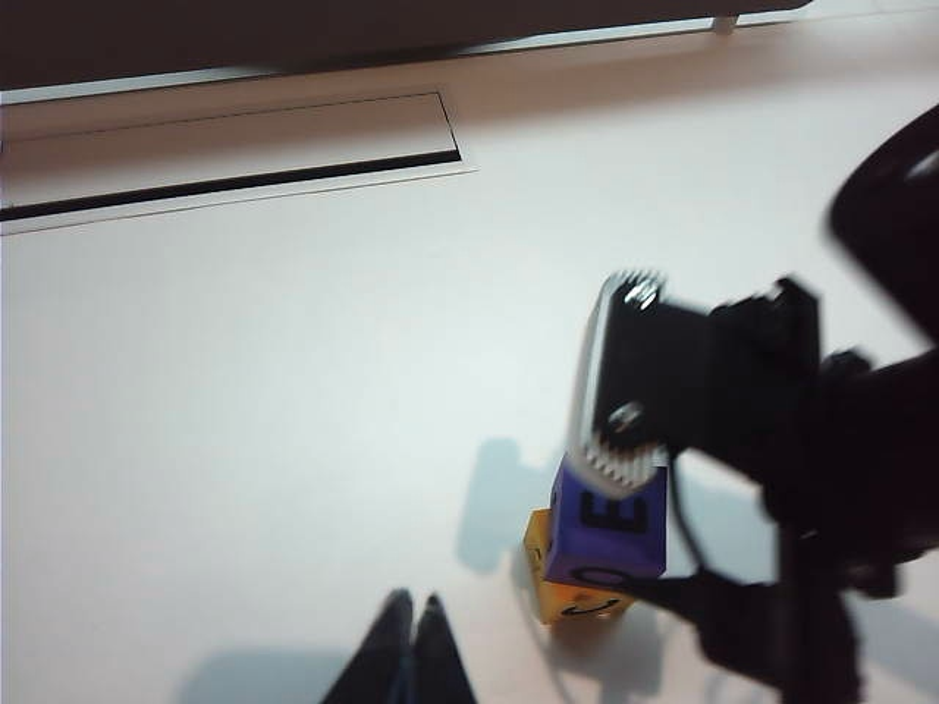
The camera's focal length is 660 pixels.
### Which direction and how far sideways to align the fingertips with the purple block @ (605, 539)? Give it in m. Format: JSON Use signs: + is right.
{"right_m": 0.065}

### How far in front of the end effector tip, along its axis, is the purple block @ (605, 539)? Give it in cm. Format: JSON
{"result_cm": 16.6}

